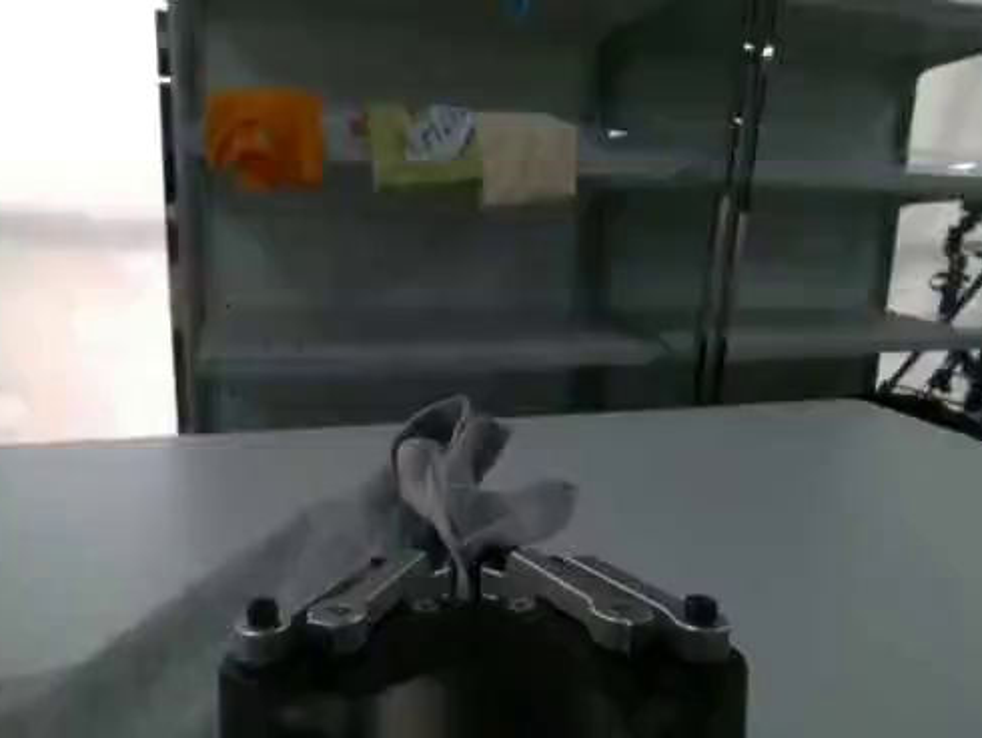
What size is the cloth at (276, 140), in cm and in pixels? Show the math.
True size ~ 18.0 cm
Edge pixels: (207, 140), (323, 140)
Size in the image = 323 - 207 = 116 px
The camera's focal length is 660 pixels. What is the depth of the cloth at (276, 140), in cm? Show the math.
Distance from the camera = focal length * true size / size in the image = 660 * 18.0 / 116 = 102.4 cm
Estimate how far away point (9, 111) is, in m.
1.449
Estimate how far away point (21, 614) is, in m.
0.344
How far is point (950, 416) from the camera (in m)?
1.562
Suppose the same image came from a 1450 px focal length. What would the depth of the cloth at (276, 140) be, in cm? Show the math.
Distance from the camera = focal length * true size / size in the image = 1450 * 18.0 / 116 = 225.0 cm
